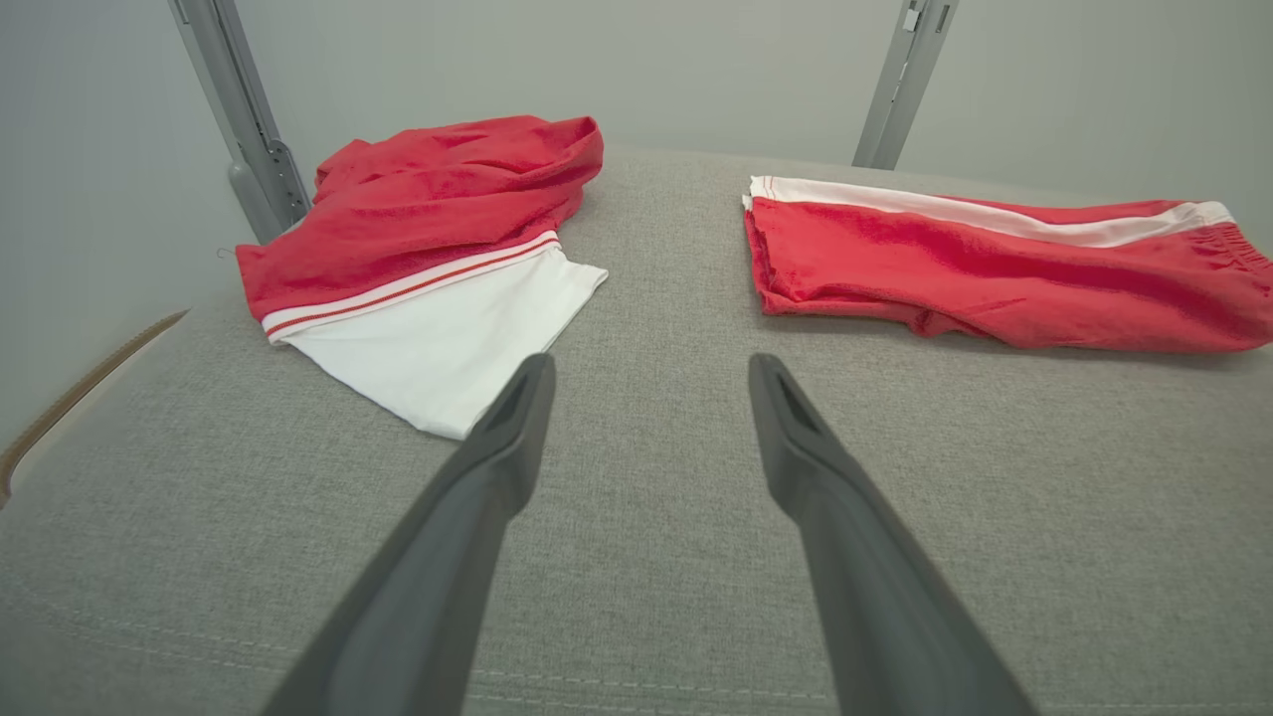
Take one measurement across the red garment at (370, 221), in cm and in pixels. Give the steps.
Actual size ≈ 22.6 cm
Opposite edges: (239, 263), (601, 149)
Apparent size = √((601 − 239)² + (263 − 149)²) = 380 px
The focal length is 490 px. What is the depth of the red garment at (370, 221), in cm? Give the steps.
Distance = focal length × actual size / apparent size = 490 × 22.6 / 380 = 29.1 cm
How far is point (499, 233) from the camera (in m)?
0.301
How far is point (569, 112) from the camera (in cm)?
77.6
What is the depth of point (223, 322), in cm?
26.8
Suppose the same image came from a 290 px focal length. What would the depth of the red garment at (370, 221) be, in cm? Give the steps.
Distance = focal length × actual size / apparent size = 290 × 22.6 / 380 = 17.2 cm
